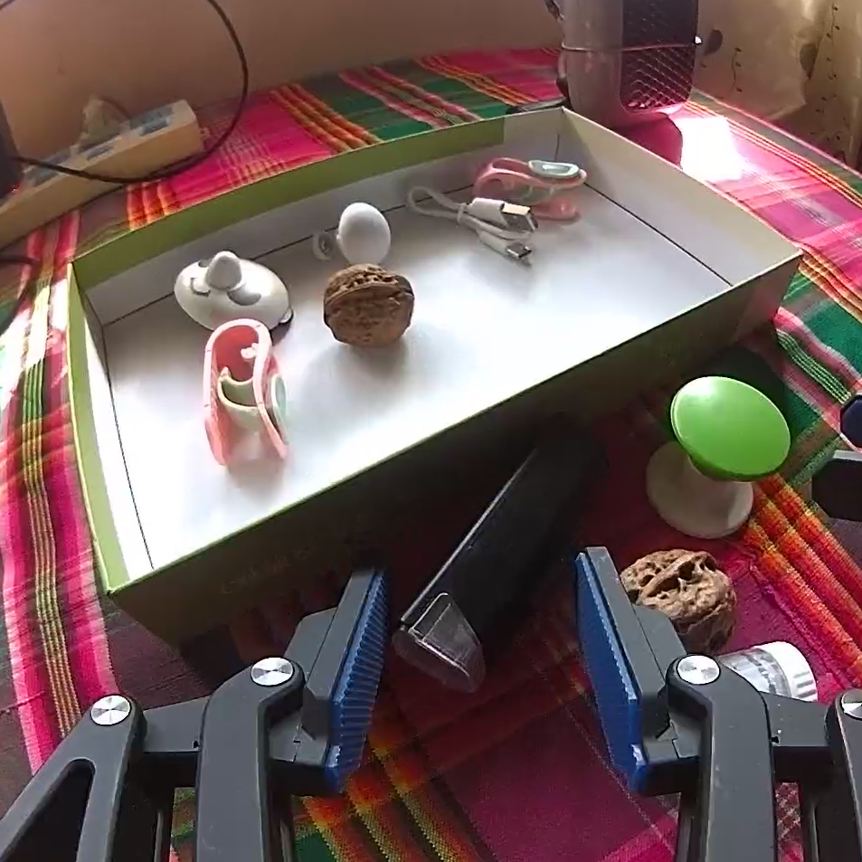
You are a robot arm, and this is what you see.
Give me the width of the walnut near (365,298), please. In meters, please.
0.029 meters
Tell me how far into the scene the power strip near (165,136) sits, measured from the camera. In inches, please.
11.1 inches
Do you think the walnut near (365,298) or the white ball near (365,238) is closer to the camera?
The walnut
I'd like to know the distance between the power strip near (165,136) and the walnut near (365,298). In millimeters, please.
252 millimeters
